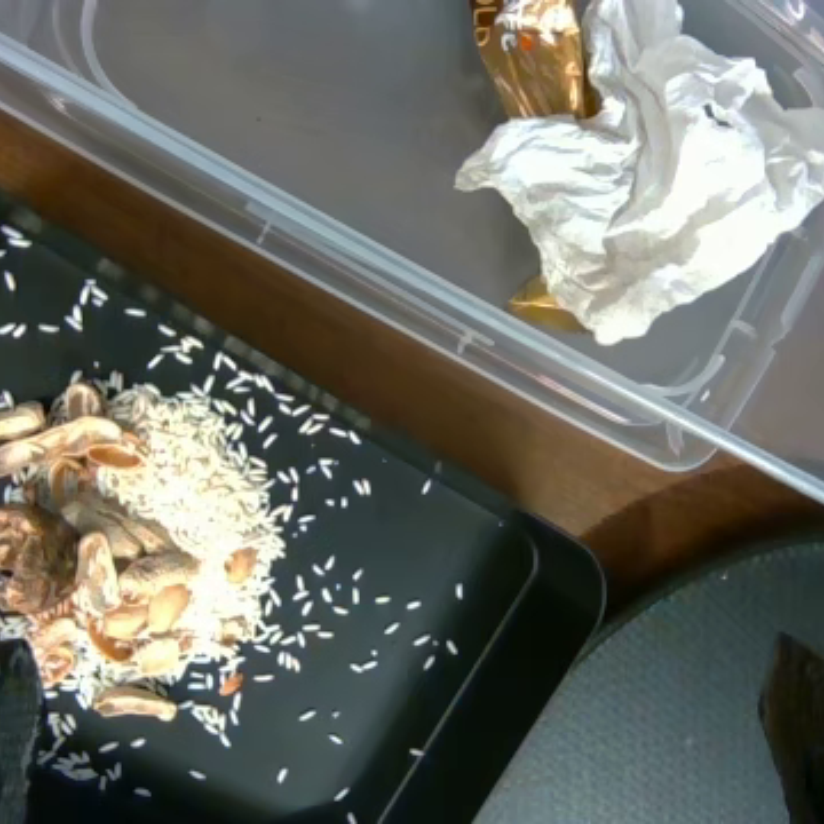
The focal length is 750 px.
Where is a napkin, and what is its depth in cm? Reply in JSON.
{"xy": [671, 170], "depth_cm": 24.4}
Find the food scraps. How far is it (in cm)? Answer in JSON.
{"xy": [99, 561], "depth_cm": 25.4}
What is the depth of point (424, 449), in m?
0.29
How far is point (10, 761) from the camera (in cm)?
8.8
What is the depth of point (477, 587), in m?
0.30
